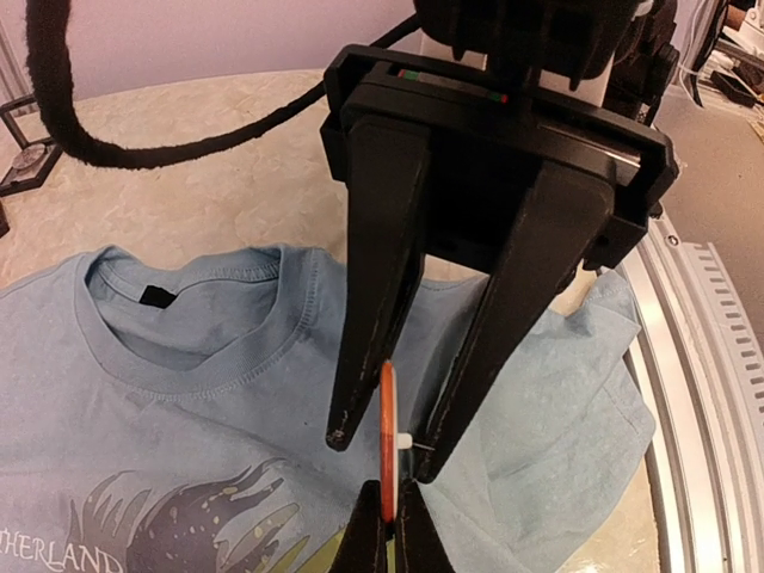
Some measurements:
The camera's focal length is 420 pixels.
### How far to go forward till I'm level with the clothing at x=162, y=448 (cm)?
7.0

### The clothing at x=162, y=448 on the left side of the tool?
yep

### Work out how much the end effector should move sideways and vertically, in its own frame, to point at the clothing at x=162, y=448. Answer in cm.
left: 11.4, down: 7.0

